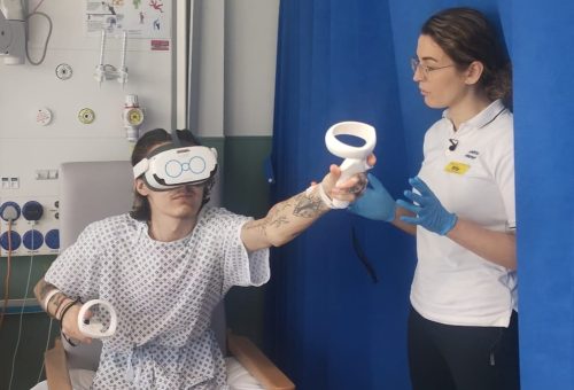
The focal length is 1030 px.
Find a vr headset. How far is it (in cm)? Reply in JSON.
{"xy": [177, 165], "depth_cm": 265.5}
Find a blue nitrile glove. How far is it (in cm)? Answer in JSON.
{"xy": [426, 209], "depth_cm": 231.0}
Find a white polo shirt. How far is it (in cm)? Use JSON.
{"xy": [478, 203], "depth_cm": 241.4}
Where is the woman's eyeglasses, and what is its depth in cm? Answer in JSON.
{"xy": [425, 68], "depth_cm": 249.2}
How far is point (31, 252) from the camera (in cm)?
347.3
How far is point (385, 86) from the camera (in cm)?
294.1
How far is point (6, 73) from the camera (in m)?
3.354
